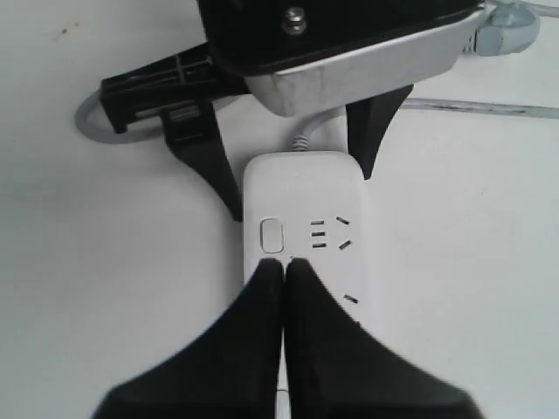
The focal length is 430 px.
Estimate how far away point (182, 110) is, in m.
0.20
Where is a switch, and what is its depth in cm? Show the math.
Location: (272, 235)
Edges: (260, 235), (282, 235)
Apparent size = 282 - 260 = 22 px
Physical size ~ 1.2 cm
Distance = focal length * physical size / apparent size = 430 * 1.2 / 22 = 23.5 cm
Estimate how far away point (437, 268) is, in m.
0.25
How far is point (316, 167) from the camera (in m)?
0.24
